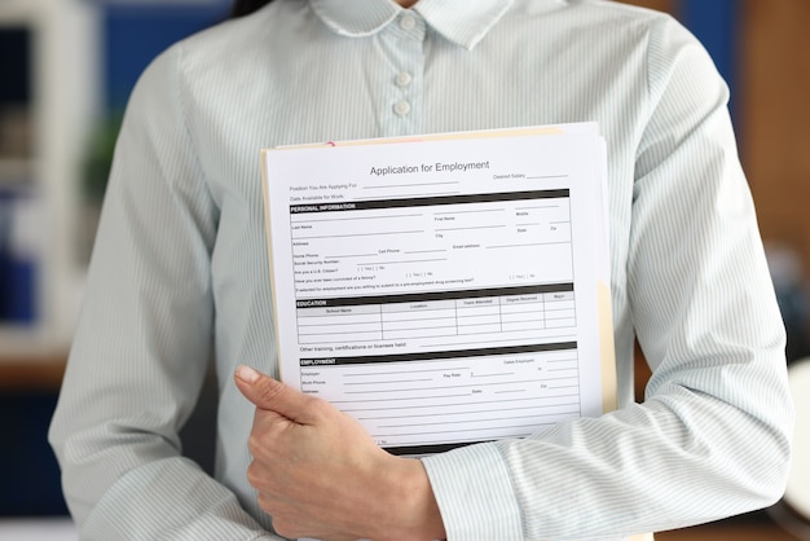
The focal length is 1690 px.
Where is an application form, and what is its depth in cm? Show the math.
Location: (444, 282)
Edge pixels: (268, 246), (607, 313)
Size in the image = √((607 - 268)² + (313 - 246)²) = 346 px
Physical size ≈ 21.8 cm
Distance from the camera = focal length × physical size / size in the image = 1690 × 21.8 / 346 = 106.5 cm
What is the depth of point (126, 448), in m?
1.152
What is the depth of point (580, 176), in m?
1.068
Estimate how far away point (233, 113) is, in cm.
114.1
